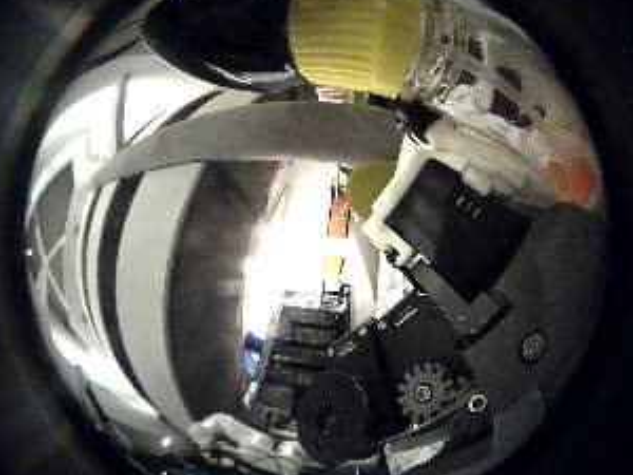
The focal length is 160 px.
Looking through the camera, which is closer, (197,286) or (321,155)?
(321,155)

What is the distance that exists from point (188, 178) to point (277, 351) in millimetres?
3863

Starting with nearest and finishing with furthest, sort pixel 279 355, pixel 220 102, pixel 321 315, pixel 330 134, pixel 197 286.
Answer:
1. pixel 330 134
2. pixel 197 286
3. pixel 220 102
4. pixel 279 355
5. pixel 321 315

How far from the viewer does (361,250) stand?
359.5 centimetres

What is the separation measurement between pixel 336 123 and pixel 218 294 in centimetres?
270.2

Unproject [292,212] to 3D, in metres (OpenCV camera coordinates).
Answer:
(-0.781, -0.814, 5.081)

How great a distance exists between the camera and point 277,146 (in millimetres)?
1371

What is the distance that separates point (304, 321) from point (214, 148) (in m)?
3.995

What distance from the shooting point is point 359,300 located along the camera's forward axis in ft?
10.341

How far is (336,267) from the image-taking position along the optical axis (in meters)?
4.769

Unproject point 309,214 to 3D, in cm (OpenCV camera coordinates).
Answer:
(-23.5, -73.8, 505.6)

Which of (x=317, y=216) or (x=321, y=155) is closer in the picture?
(x=321, y=155)

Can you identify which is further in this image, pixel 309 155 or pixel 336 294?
pixel 336 294

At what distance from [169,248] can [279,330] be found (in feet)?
10.782

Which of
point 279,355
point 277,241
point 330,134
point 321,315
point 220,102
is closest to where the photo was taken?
point 330,134

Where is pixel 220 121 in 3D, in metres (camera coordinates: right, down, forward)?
(-1.015, -1.222, 1.277)

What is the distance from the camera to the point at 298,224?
4.995 m

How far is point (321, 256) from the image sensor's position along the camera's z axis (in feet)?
15.735

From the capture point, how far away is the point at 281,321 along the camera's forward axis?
12.340 ft

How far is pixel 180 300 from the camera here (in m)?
1.438

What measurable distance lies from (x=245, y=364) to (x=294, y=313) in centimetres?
187.1

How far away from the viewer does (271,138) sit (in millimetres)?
1317

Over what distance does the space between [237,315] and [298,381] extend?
203.7 centimetres
